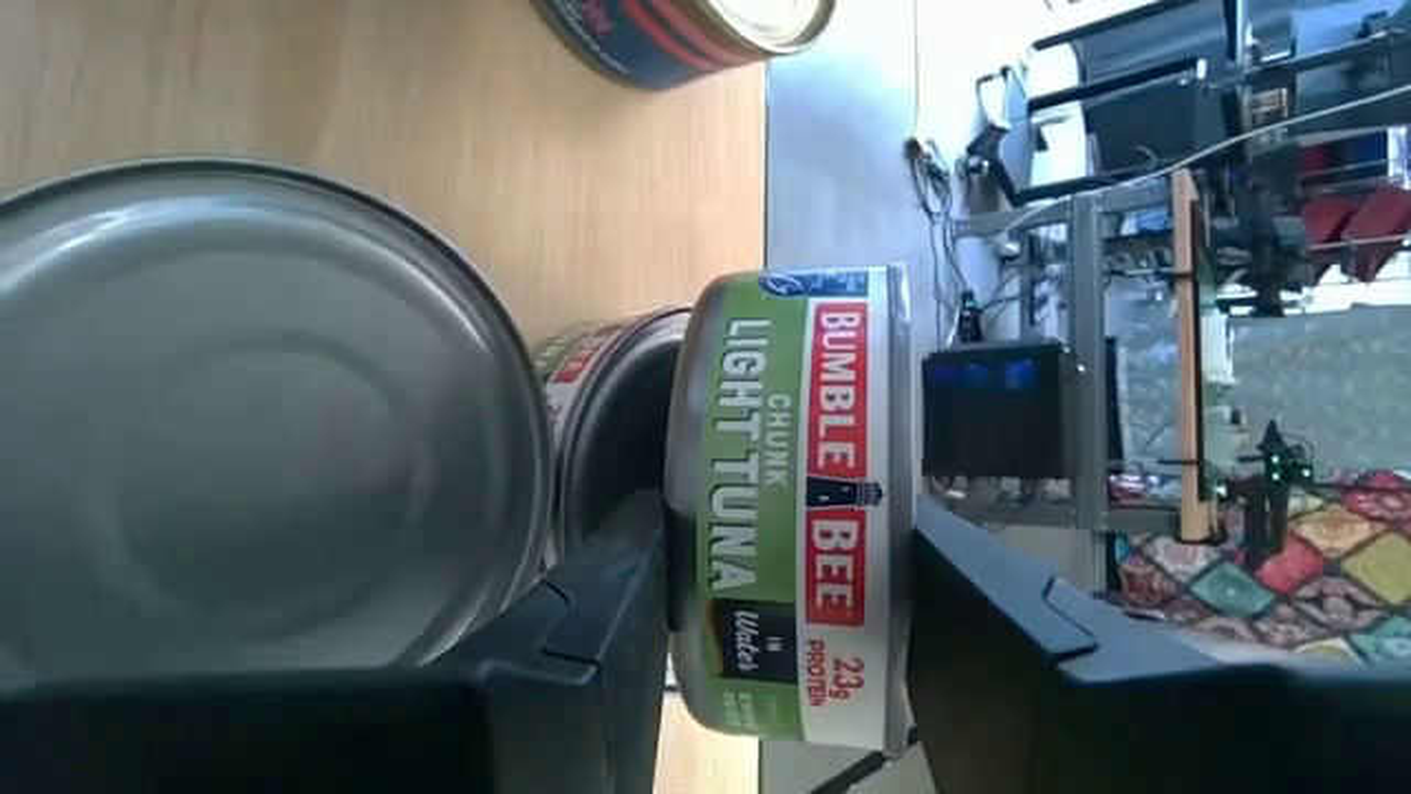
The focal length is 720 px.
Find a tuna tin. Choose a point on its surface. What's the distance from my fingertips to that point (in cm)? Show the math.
Where the fingertips would meet: at (789, 518), depth ≈ 10.9 cm
Tuna tin: at (794, 497), depth ≈ 8.4 cm
Forward = object depth − fingertip depth = 8.4 − 10.9 = -2.5 cm
Right of the fingertips ≈ -0.2 cm
Down from the fingertips ≈ -0.7 cm
Distance = √(forward² + right² + down²) = √((-2.5)² + (-0.2)² + (-0.7)²) = 2.6 cm
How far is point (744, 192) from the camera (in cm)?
23.0
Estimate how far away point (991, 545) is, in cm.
8.5
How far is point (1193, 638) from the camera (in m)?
4.119
